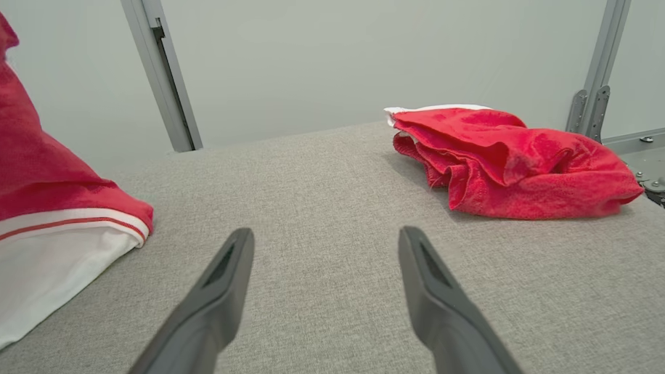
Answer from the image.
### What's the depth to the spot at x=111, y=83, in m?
0.721

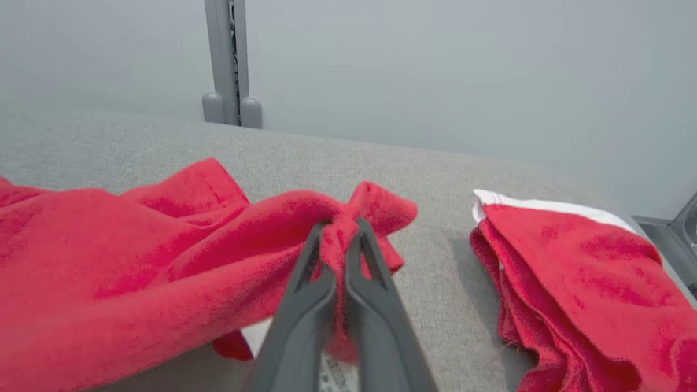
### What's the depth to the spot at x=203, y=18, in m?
0.654

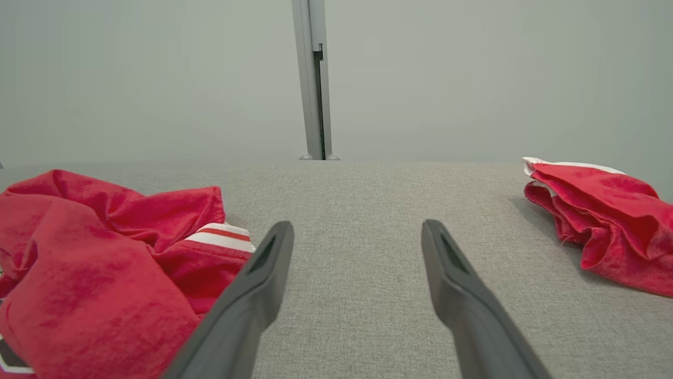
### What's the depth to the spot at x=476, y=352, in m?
0.064

